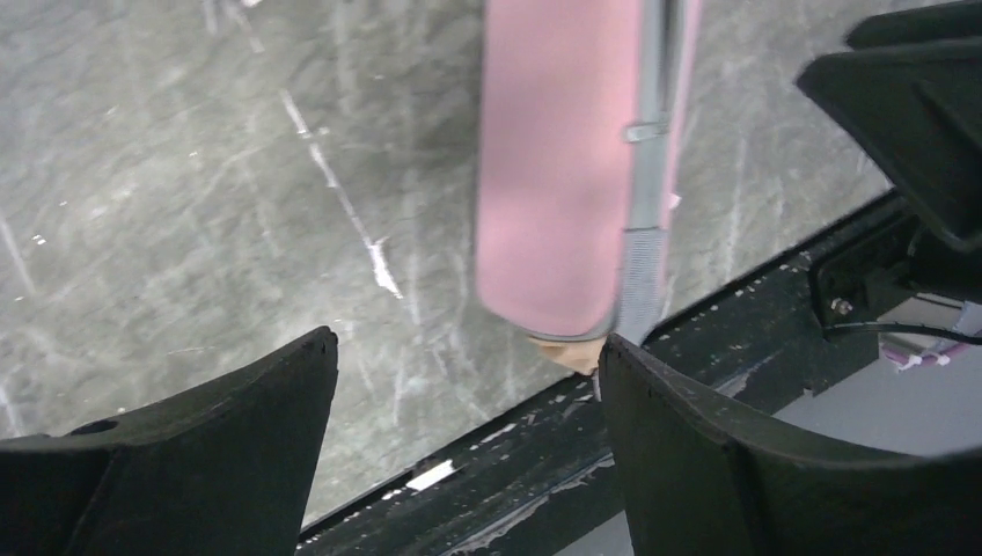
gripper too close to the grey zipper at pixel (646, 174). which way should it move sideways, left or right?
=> left
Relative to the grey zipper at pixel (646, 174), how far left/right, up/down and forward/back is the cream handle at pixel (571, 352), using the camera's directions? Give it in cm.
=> 2.6 cm to the left, then 7.8 cm down, then 3.1 cm forward
